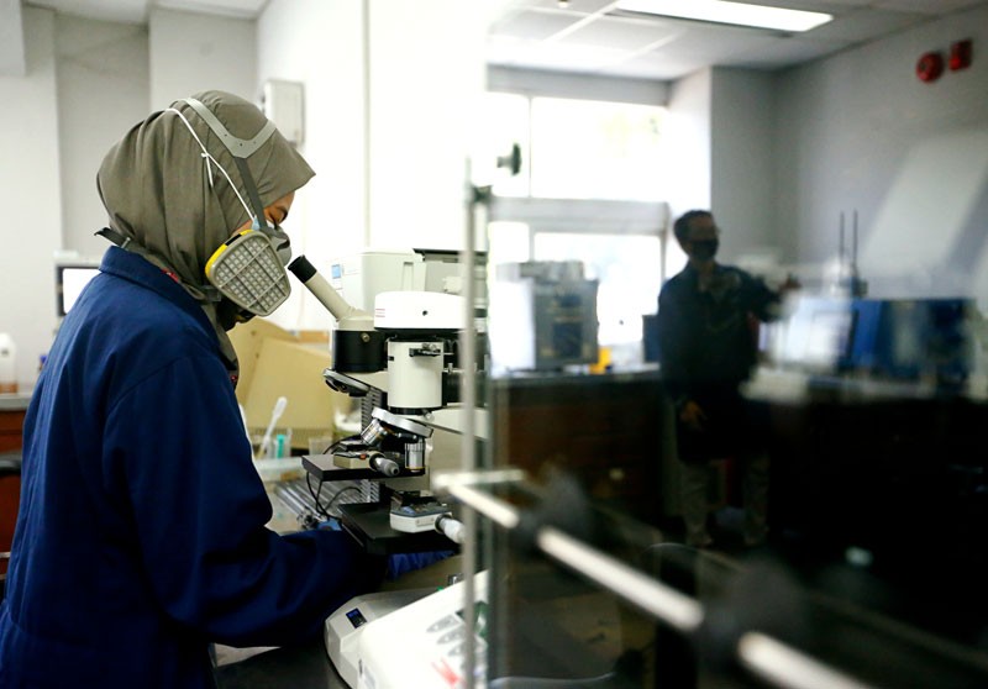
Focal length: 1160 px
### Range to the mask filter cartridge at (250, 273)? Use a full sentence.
From the lens, the mask filter cartridge at (250, 273) is about 56.1 in away.

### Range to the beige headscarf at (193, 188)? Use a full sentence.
From the lens, the beige headscarf at (193, 188) is about 56.1 in away.

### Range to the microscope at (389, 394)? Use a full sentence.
From the lens, the microscope at (389, 394) is about 57.9 in away.

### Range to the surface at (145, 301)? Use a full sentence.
From the lens, the surface at (145, 301) is about 53.4 in away.

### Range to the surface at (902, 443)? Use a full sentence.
From the lens, the surface at (902, 443) is about 34.5 in away.

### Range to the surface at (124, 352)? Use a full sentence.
From the lens, the surface at (124, 352) is about 51.4 in away.

